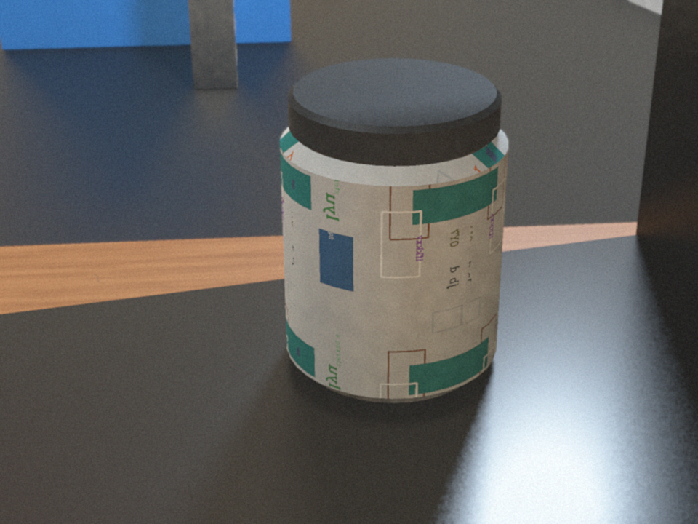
**Question:** Distance from camera: which is greater, point (x=174, y=509) or point (x=541, y=362)?
(1) point (x=541, y=362)
(2) point (x=174, y=509)
**Answer:** (1) point (x=541, y=362)

**Question:** whats closer to the camera the jar at (x=392, y=226) or point (x=542, y=43)
(1) the jar at (x=392, y=226)
(2) point (x=542, y=43)
**Answer:** (1) the jar at (x=392, y=226)

**Question:** Which has the larger distance to the camera, point (x=647, y=301) or point (x=419, y=25)?
(1) point (x=647, y=301)
(2) point (x=419, y=25)
**Answer:** (2) point (x=419, y=25)

**Question:** What's the distance to point (x=312, y=177) from the camera position?
(1) 42.9 cm
(2) 61.3 cm
**Answer:** (1) 42.9 cm

**Question:** From this vantage point, how far off is point (x=3, y=414)?
(1) 4.8 cm
(2) 21.6 cm
(3) 46.0 cm
(4) 10.1 cm
**Answer:** (3) 46.0 cm

